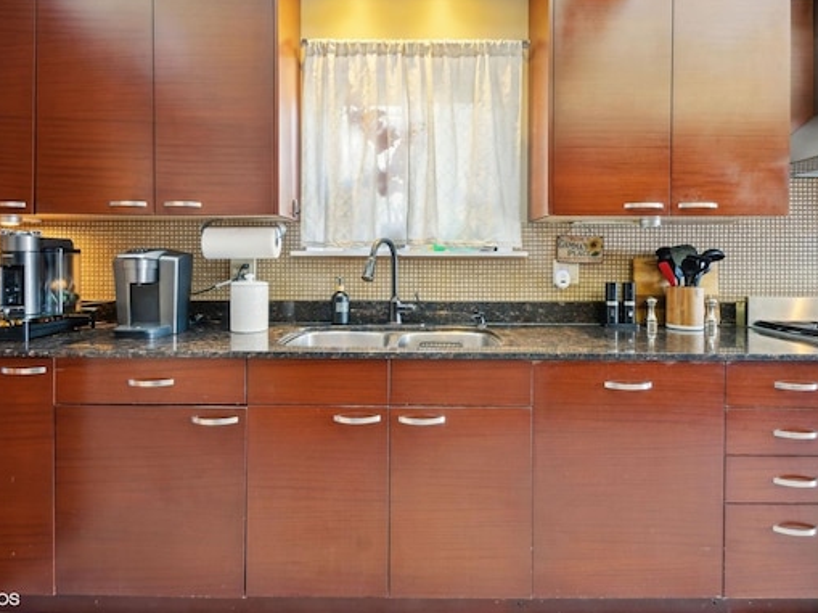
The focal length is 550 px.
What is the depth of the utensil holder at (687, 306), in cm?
217.0
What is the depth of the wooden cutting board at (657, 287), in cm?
232.2
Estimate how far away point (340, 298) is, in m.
2.281
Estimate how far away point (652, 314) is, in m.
2.168
